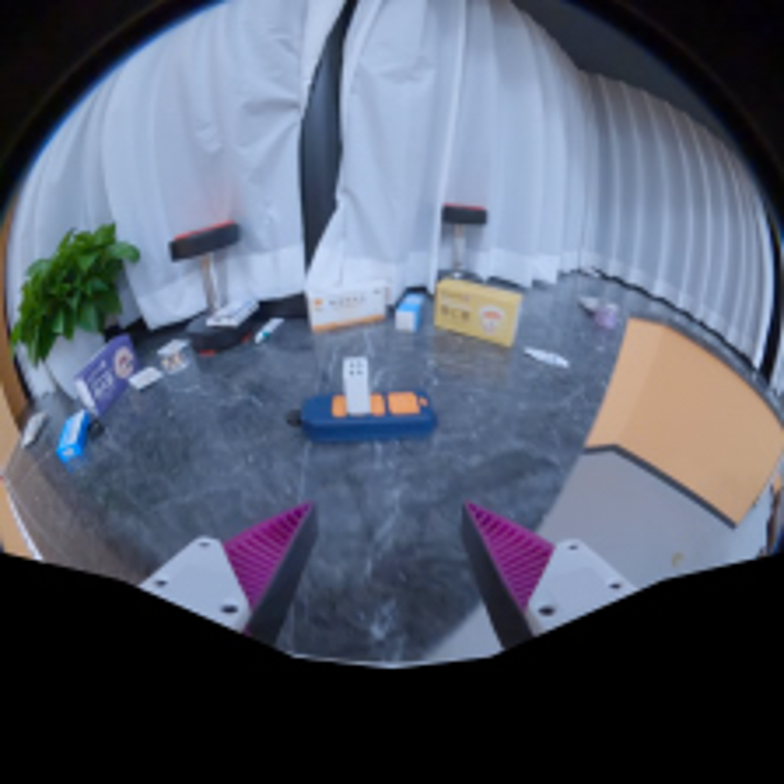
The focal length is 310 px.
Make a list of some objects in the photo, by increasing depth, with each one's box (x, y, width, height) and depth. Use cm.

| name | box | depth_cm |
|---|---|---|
| white plug adapter | [343, 357, 28, 59] | 35.7 |
| blue power strip | [301, 392, 137, 49] | 37.6 |
| yellow box | [434, 280, 88, 66] | 59.8 |
| white marker pen | [256, 318, 28, 25] | 62.6 |
| blue white box | [396, 294, 31, 38] | 63.5 |
| white orange box | [308, 280, 80, 52] | 65.9 |

